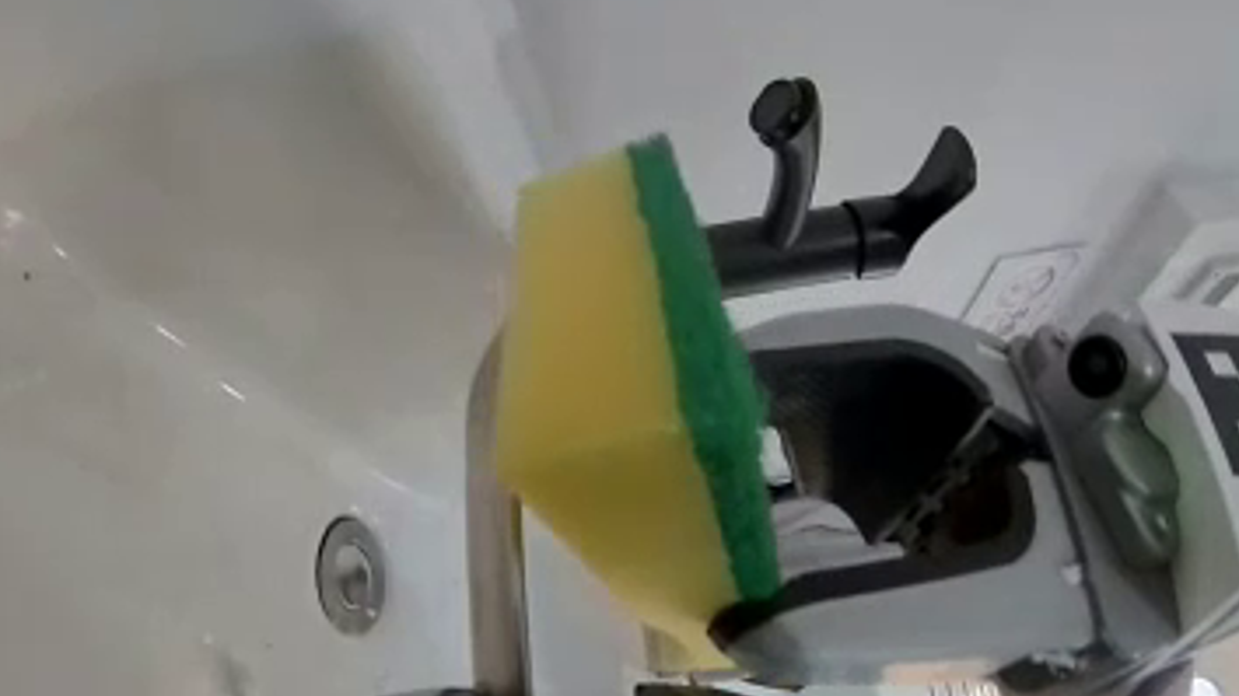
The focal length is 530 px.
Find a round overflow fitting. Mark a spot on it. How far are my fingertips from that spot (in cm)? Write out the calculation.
Where the fingertips would meet: at (589, 666), depth ≈ 11.0 cm
Round overflow fitting: at (351, 571), depth ≈ 20.9 cm
Forward = object depth − fingertip depth = 20.9 − 11.0 = 9.9 cm
Right of the fingertips ≈ -9.2 cm
Down from the fingertips ≈ 0.8 cm
Total distance = √(forward² + right² + down²) = √(9.9² + (-9.2)² + 0.8²) = 13.5 cm
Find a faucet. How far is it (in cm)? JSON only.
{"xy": [855, 208], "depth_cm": 20.6}
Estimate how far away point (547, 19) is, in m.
0.22
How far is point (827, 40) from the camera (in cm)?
23.6
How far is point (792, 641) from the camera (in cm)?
10.2
